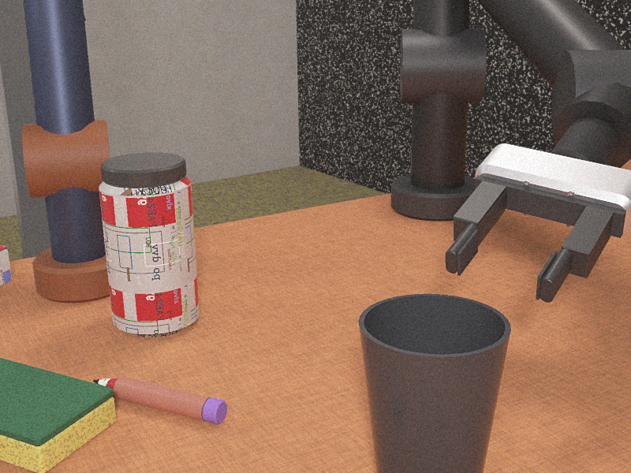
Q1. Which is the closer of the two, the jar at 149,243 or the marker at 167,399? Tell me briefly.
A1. The marker is nearer the lens.

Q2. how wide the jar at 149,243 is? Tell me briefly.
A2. I'd put it at 3.0 inches.

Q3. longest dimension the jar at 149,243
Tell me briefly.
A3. Around 6.2 inches long.

